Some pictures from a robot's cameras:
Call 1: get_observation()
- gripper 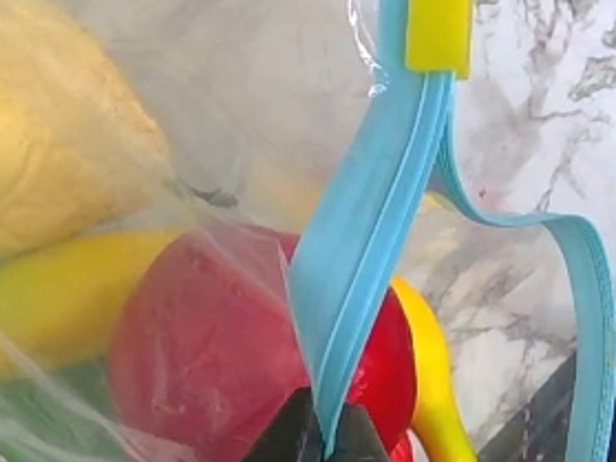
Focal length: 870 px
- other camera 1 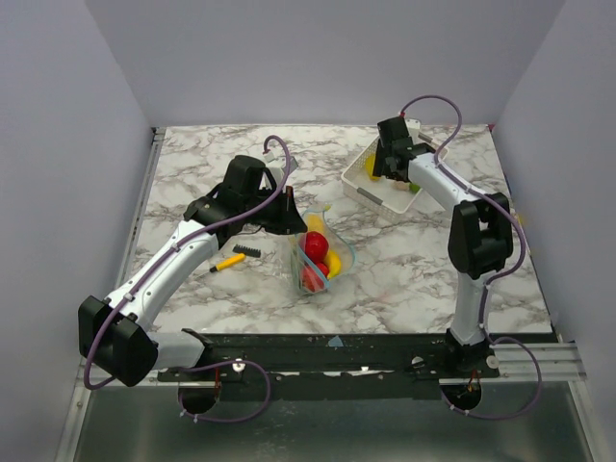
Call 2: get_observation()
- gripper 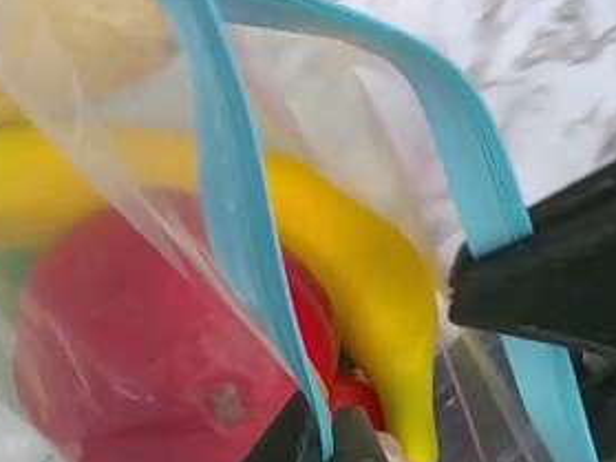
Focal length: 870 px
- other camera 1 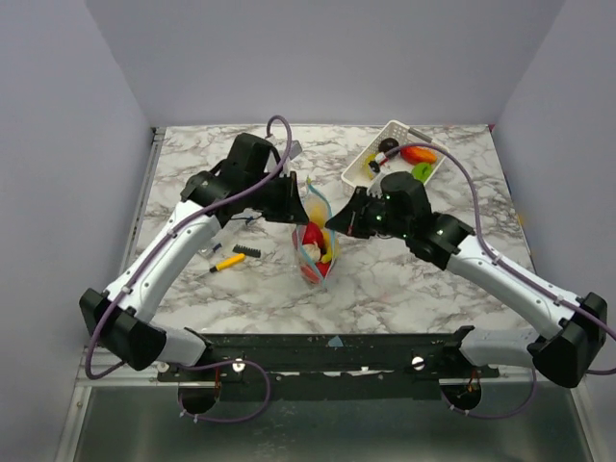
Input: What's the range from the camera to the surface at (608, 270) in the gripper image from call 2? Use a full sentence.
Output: From the lens, the surface at (608, 270) in the gripper image from call 2 is about 15.7 centimeters away.
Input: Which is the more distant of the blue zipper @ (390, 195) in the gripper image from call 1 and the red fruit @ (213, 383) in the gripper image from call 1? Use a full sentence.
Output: Between the blue zipper @ (390, 195) in the gripper image from call 1 and the red fruit @ (213, 383) in the gripper image from call 1, the one lying at greater depth is the red fruit.
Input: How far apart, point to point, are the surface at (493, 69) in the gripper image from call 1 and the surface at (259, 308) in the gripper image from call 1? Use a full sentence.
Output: Measured point to point, the surface at (493, 69) in the gripper image from call 1 and the surface at (259, 308) in the gripper image from call 1 are 29.4 centimeters apart.
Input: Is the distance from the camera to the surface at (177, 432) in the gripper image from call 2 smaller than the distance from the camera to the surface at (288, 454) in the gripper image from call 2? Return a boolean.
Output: False
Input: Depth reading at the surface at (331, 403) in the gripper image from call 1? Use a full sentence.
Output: The camera is separated from the surface at (331, 403) in the gripper image from call 1 by 12.8 centimeters.
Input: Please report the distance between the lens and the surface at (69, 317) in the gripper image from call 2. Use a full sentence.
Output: The surface at (69, 317) in the gripper image from call 2 is at a depth of 19.7 centimeters.
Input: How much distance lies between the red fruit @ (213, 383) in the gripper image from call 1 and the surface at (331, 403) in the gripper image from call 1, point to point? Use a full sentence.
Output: The distance of the red fruit @ (213, 383) in the gripper image from call 1 from the surface at (331, 403) in the gripper image from call 1 is about 5.8 centimeters.
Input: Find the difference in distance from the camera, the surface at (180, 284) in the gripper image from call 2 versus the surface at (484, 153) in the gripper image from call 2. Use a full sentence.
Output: From the camera, the surface at (180, 284) in the gripper image from call 2 is more distant than the surface at (484, 153) in the gripper image from call 2 by 3.2 centimeters.
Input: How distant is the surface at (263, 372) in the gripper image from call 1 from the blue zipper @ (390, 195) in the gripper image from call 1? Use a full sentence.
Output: The 3D distance between the blue zipper @ (390, 195) in the gripper image from call 1 and the surface at (263, 372) in the gripper image from call 1 comes to 5.9 centimeters.
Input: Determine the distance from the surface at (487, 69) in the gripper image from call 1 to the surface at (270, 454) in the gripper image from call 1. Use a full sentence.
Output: The real-world distance between the surface at (487, 69) in the gripper image from call 1 and the surface at (270, 454) in the gripper image from call 1 is approximately 35.5 centimeters.
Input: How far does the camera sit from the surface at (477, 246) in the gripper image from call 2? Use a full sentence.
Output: The distance between the lens and the surface at (477, 246) in the gripper image from call 2 is 16.7 centimeters.
